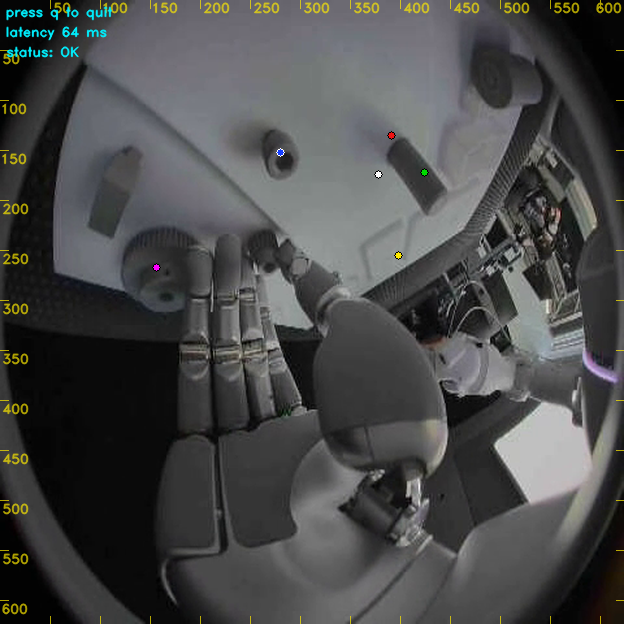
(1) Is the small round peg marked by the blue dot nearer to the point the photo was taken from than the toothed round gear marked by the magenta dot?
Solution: Yes.
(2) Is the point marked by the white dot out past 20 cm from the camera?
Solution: No.
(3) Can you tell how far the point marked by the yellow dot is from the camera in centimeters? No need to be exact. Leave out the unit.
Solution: 23
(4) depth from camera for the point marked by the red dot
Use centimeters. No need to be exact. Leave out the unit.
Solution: 7
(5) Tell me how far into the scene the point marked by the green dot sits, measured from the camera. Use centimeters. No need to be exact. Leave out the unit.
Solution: 6
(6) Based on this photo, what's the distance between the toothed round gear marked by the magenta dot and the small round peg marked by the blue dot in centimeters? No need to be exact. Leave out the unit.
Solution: 8
